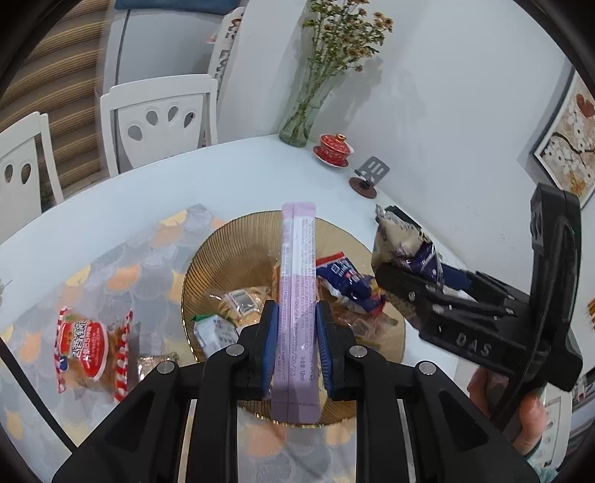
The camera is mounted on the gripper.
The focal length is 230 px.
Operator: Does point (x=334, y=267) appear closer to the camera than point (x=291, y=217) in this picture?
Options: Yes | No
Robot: No
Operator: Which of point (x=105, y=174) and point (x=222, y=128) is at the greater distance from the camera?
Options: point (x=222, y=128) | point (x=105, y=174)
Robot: point (x=222, y=128)
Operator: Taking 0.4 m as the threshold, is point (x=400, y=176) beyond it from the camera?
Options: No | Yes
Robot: Yes
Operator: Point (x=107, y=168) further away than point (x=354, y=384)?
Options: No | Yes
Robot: Yes
